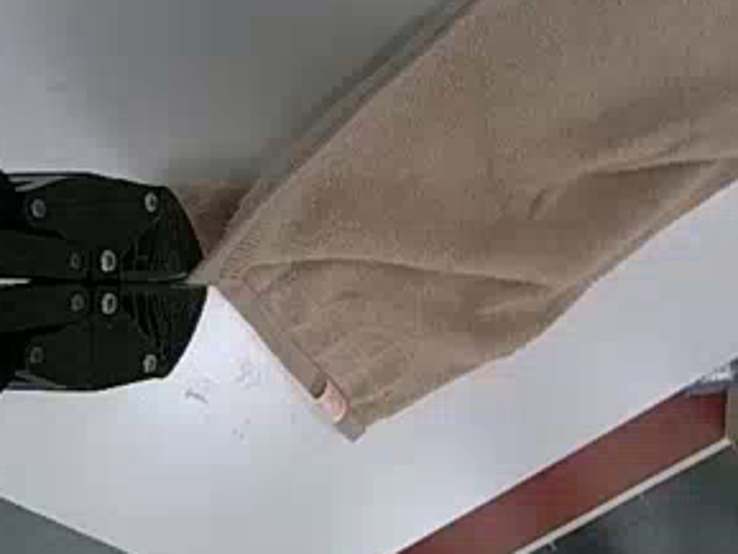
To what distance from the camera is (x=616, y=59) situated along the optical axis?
285 millimetres

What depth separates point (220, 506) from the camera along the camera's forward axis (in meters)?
0.43

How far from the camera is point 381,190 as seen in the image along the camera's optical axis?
29.3cm

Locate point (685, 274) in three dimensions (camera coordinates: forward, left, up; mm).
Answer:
(422, -248, 2)

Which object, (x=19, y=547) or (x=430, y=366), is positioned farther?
(x=19, y=547)

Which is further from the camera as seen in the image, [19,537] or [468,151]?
[19,537]

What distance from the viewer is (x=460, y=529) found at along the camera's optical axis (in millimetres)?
2359

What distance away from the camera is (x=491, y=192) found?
317mm

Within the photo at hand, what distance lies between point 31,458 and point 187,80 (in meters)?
0.25

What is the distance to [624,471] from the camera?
2.50 metres

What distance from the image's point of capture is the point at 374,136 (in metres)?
0.27

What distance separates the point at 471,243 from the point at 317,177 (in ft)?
0.34

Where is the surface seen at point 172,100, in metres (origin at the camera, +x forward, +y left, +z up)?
(0.247, 0.086, 0.078)

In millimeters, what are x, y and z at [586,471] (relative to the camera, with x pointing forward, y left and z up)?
(2385, -955, -852)

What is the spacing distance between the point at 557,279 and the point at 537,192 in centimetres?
5.9

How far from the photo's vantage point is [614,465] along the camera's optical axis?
7.983 feet

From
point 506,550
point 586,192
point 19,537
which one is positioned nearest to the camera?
point 586,192

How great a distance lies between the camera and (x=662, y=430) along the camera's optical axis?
7.781 ft

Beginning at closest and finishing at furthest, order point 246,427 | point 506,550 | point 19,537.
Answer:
point 246,427 → point 19,537 → point 506,550

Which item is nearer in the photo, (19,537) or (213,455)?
(213,455)

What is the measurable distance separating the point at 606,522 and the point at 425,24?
315.8 cm

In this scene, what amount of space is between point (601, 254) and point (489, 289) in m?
0.08

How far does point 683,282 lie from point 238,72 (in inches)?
14.46
